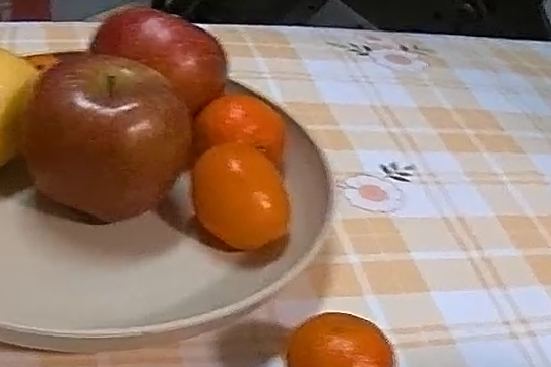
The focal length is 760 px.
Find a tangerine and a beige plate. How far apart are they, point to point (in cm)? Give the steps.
Tangerine: pixel (240, 200), depth ≈ 28.8 cm
Beige plate: pixel (42, 278), depth ≈ 27.8 cm
Gap across the image ≈ 7.9 cm
Depth gap = 28.8 - 27.8 = 1.0 cm
Distance = sqrt(gap across the image^2 + depth gap^2) = sqrt(7.9^2 + 1.0^2) = 8.0 cm
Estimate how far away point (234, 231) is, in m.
0.290
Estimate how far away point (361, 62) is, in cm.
46.4
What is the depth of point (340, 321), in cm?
24.2
